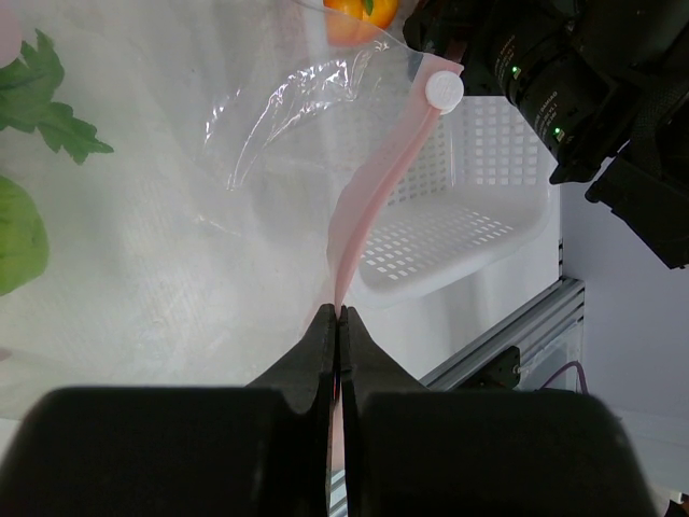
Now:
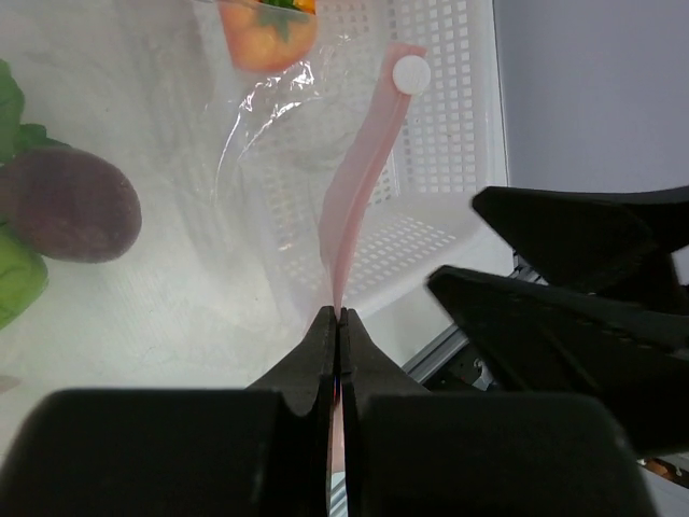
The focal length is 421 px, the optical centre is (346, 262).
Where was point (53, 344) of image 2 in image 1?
[119, 290]
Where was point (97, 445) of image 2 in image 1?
on the gripper
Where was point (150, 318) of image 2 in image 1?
[209, 278]
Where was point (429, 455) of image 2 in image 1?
on the gripper
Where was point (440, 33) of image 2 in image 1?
hidden
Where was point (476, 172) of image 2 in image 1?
[537, 165]
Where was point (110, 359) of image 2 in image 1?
[168, 313]
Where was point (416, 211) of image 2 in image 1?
[470, 202]
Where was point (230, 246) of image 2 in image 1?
[290, 216]
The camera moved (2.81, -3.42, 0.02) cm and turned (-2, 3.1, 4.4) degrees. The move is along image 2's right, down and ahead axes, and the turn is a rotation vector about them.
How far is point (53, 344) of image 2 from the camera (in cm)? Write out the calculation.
Match in image 1: (119, 290)
Lens distortion: small
Without the rotation = (119, 290) rotated by (2, -3.1, -4.4) degrees = (92, 295)
Disparity in y = 295 - 344 = -49 px
Pixels from centre = 295 - 262 = 33 px
Depth = (focal length * move down - pixels from centre * move ahead) / disparity = (421 * (-3.42) - 33 * 0.02) / (-49) = (-1439.82 - 0.66) / (-49) = -1440.48 / (-49) = 29.4 cm
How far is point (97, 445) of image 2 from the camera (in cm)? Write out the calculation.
Match in image 1: it moves with the camera, so can't triangulate
Depth by eye: about 3.1 cm
